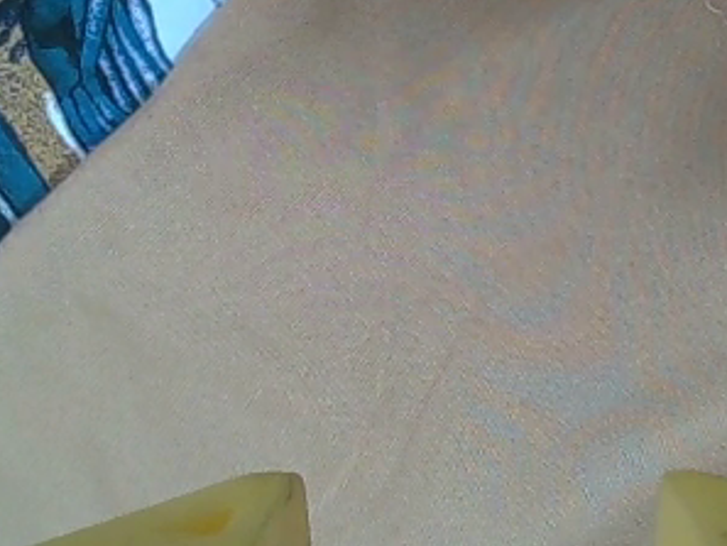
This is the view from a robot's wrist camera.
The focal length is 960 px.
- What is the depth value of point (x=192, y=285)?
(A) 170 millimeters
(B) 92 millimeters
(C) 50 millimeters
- A
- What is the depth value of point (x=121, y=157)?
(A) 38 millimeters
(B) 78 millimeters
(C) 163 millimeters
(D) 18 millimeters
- C
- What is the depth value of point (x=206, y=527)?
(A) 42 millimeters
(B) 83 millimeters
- B
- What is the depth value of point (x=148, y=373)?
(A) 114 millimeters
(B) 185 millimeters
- B
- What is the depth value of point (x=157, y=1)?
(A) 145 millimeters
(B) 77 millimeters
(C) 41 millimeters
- A
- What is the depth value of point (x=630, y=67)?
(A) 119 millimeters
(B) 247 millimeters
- A
